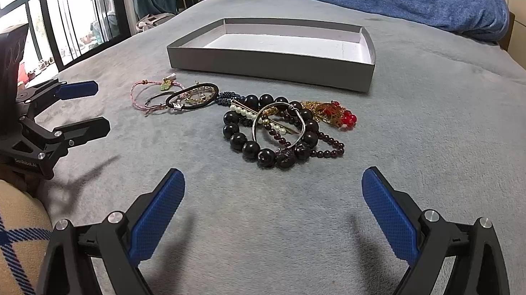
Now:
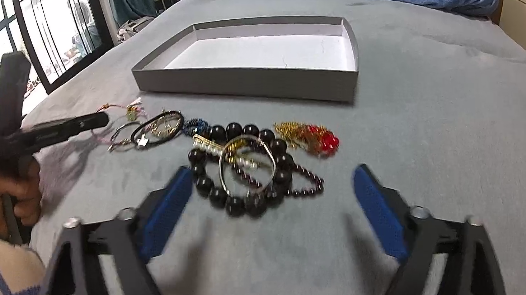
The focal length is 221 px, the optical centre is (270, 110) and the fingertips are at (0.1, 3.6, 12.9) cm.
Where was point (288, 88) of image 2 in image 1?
[313, 74]
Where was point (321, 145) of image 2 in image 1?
[341, 120]
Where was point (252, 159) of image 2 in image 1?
[281, 125]
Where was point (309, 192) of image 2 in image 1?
[332, 153]
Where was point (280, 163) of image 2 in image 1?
[308, 127]
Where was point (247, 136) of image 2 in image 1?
[280, 103]
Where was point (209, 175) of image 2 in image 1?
[242, 133]
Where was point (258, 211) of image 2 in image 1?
[287, 165]
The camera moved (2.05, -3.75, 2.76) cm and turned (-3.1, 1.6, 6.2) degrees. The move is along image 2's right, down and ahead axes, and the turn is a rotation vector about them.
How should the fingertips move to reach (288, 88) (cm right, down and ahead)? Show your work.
In image 1: (313, 74)
Lens distortion: small
With the camera's turn undone = (313, 74) rotated by (3.1, -1.6, -6.2) degrees = (302, 58)
Disparity in y = 58 - 88 = -30 px
Pixels from centre = 58 - 110 = -52 px
Depth = (focal length · move down - pixels from centre · move ahead) / disparity = (221 · (-3.75) - (-52) · 2.76) / (-30) = (-828.75 - (-143.52)) / (-30) = -685.23 / (-30) = 22.8 cm
Right of the camera = (x - centre x) · depth / focal length = (288 - 270) · 22.8 / 221 = 1.9 cm
Down from the camera = (y - centre y) · depth / focal length = (88 - 110) · 22.8 / 221 = -2.3 cm
Offset = (right, down, depth) - fingertips = (1.9, -2.3, 22.8) - (0.1, 3.6, 12.9) = (1.8, -5.9, 9.9) cm
Would the fingertips close on that exact spot? no
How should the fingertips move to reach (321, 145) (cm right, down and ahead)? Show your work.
In image 1: (341, 120)
Lens distortion: small
With the camera's turn undone = (341, 120) rotated by (3.1, -1.6, -6.2) degrees = (334, 101)
Disparity in y = 101 - 145 = -44 px
Pixels from centre = 101 - 110 = -9 px
Depth = (focal length · move down - pixels from centre · move ahead) / disparity = (221 · (-3.75) - (-9) · 2.76) / (-44) = (-828.75 - (-24.84)) / (-44) = -803.91 / (-44) = 18.3 cm
Right of the camera = (x - centre x) · depth / focal length = (321 - 270) · 18.3 / 221 = 4.2 cm
Down from the camera = (y - centre y) · depth / focal length = (145 - 110) · 18.3 / 221 = 2.9 cm
Offset = (right, down, depth) - fingertips = (4.2, 2.9, 18.3) - (0.1, 3.6, 12.9) = (4.1, -0.7, 5.4) cm
Would the fingertips close on that exact spot? no
